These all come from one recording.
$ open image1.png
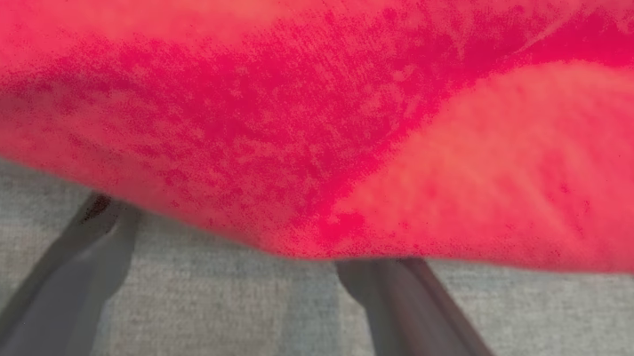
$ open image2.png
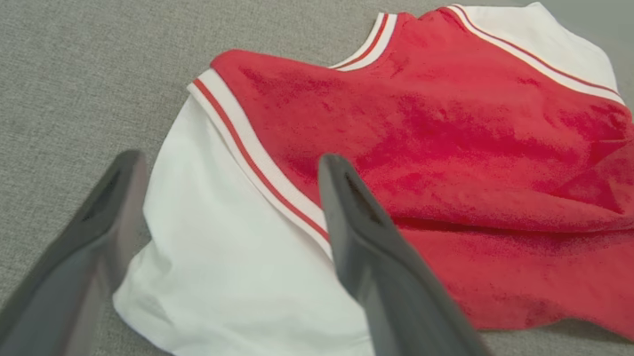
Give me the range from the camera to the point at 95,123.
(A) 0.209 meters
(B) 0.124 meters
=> A
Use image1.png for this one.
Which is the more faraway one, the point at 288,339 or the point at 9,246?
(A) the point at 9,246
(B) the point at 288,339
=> B
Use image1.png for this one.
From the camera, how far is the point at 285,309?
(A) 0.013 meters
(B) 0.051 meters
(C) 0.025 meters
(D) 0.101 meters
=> D
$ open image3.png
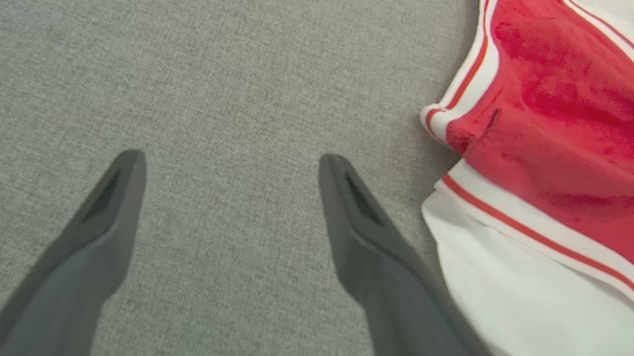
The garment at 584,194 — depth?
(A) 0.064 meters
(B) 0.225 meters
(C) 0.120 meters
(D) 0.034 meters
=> B
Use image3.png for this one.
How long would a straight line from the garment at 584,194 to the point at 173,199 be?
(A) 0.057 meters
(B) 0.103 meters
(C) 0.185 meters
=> C
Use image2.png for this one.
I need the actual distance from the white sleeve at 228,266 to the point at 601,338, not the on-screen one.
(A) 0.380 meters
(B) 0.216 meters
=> B
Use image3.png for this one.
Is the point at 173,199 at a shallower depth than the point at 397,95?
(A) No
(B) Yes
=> B
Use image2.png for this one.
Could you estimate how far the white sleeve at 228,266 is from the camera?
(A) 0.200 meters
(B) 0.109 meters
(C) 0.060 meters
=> A
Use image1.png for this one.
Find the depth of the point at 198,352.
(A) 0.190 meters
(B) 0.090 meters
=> B
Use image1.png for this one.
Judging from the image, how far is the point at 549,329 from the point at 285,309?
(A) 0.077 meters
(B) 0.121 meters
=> A
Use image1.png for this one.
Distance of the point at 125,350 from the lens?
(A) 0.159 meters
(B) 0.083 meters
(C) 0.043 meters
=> B
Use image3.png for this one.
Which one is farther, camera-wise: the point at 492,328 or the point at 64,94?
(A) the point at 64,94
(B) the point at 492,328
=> B
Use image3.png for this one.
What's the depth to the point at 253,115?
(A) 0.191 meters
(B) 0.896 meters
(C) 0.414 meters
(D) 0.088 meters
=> A
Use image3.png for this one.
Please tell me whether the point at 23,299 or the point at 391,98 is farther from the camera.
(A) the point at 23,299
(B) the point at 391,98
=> B
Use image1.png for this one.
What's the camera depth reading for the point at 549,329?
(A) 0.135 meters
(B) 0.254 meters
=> A
